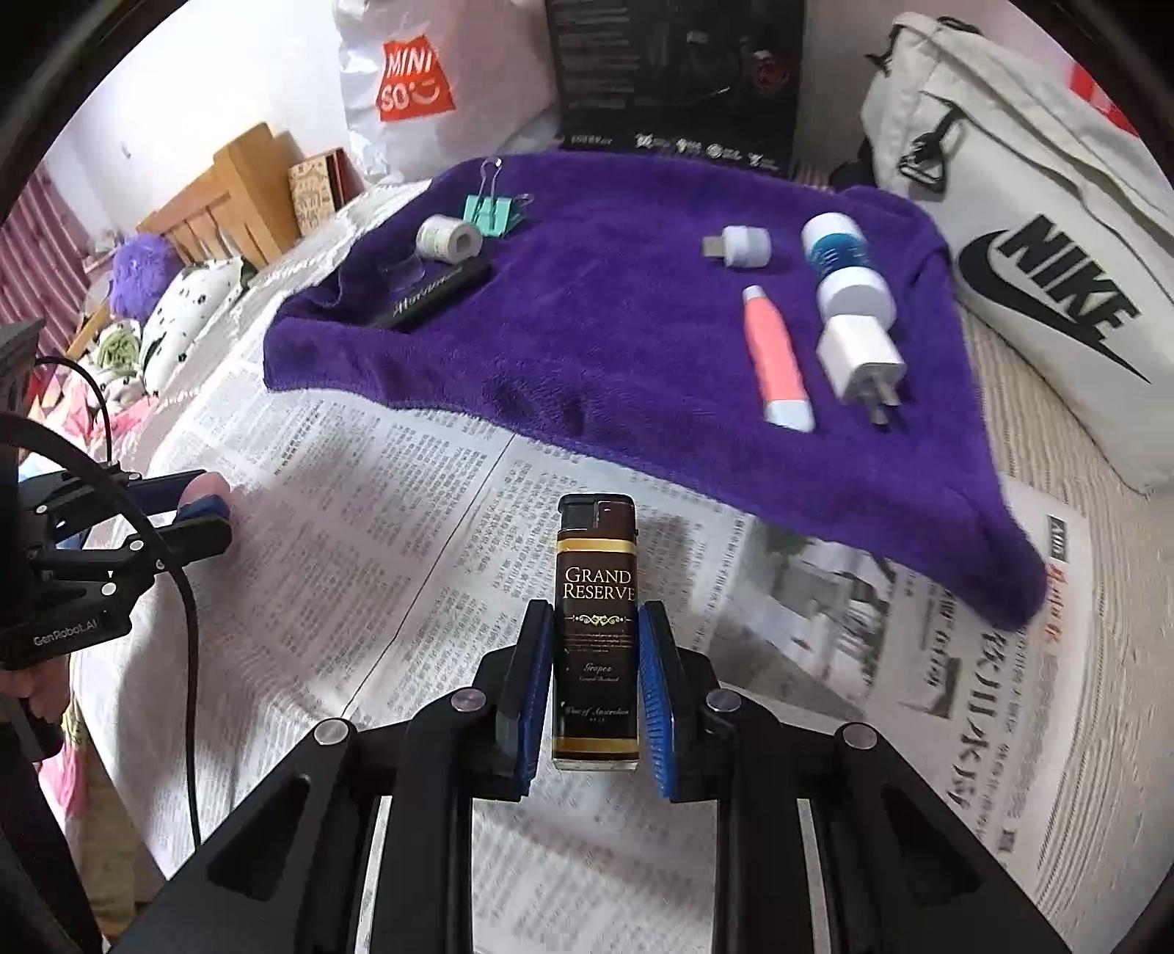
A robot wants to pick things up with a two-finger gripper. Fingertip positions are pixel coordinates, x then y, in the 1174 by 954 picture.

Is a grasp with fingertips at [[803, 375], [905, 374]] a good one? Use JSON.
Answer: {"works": true}

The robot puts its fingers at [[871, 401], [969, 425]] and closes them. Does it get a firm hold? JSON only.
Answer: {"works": false, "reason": "finger_hits_object"}

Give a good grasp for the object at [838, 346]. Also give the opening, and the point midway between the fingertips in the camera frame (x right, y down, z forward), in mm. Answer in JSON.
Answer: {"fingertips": [[797, 352], [907, 404]], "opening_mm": 53, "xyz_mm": [108, -52, 163]}

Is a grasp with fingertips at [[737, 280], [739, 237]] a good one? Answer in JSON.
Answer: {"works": true}

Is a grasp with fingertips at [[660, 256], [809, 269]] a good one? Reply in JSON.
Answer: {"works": false, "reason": "blocked"}

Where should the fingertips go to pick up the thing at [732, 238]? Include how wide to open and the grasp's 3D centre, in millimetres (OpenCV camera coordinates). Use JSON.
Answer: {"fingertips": [[692, 269], [773, 246]], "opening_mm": 58, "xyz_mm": [75, -131, 210]}

